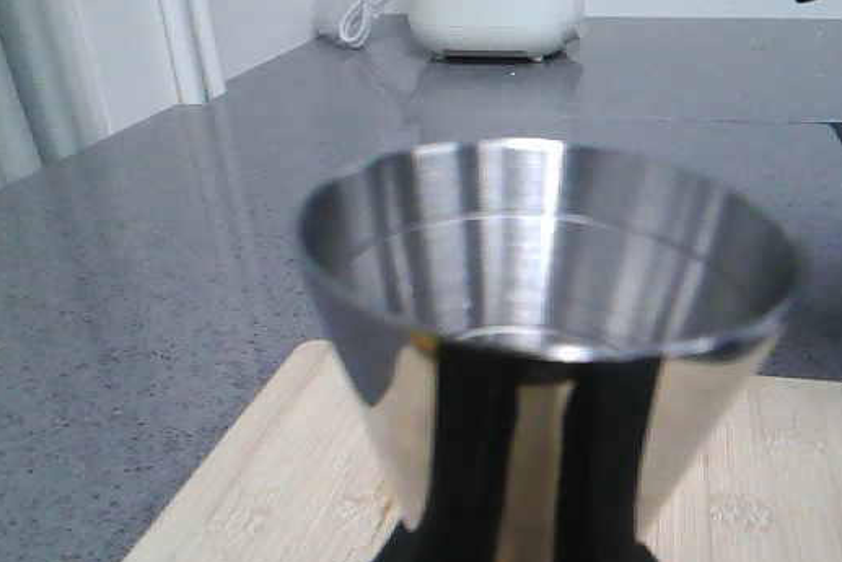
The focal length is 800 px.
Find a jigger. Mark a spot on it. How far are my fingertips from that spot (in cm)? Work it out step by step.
Where the fingertips would meet: at (512, 558), depth ≈ 11.6 cm
Jigger: at (549, 313), depth ≈ 10.3 cm
Ahead = object depth − fingertip depth = 10.3 − 11.6 = -1.3 cm
Right of the fingertips ≈ 0.5 cm
Down from the fingertips ≈ -3.5 cm
Total distance = √(ahead² + right² + down²) = √((-1.3)² + 0.5² + (-3.5)²) = 3.8 cm
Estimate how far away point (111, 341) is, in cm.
40.0
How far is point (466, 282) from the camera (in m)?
0.10
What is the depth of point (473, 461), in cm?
6.6
